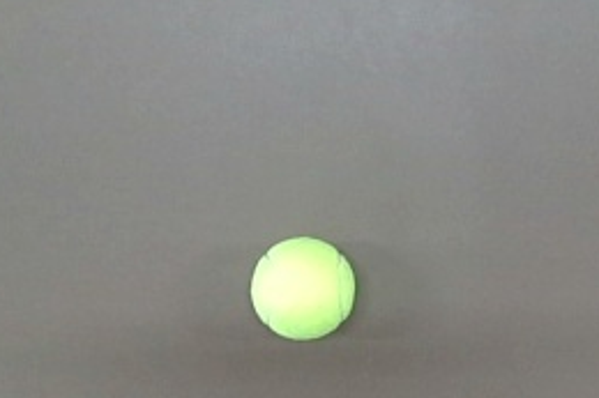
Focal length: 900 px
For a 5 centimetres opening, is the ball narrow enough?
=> No
